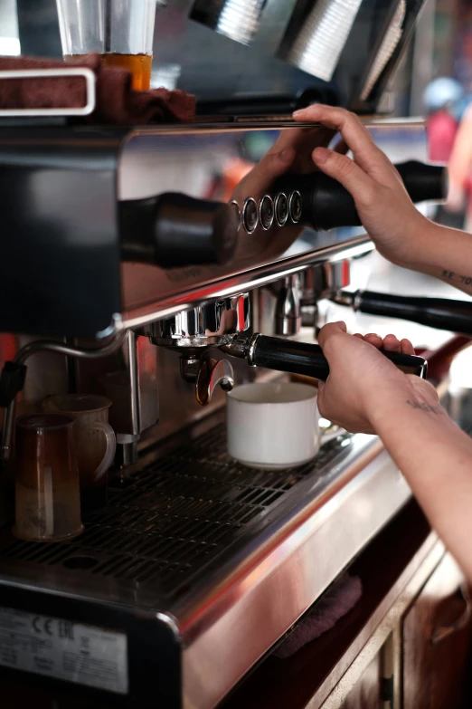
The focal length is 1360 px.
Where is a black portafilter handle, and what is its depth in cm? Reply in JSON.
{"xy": [314, 359], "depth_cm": 104.0}
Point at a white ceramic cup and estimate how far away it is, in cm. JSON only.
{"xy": [273, 425], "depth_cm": 122.0}
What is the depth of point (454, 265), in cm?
125.1
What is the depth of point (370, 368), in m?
0.99
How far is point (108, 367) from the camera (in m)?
1.18
